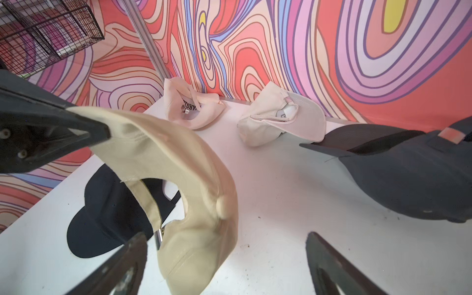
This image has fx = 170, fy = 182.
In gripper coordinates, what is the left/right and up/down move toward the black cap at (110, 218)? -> left: 22.2 cm, down: 16.2 cm
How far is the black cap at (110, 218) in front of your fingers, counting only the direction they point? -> 15.7 cm
